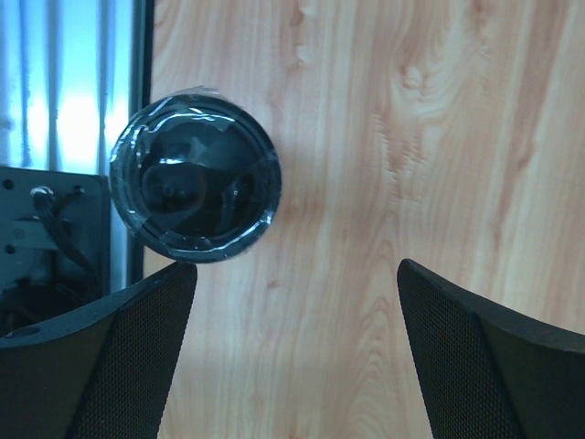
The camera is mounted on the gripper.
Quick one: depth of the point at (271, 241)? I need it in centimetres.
About 24.5 centimetres
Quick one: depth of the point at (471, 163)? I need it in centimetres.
About 24.9 centimetres
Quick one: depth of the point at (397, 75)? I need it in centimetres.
About 23.5 centimetres
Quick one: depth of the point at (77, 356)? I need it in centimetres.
About 7.1 centimetres
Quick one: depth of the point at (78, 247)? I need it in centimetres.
About 22.8 centimetres
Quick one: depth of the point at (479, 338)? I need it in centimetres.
About 8.3 centimetres
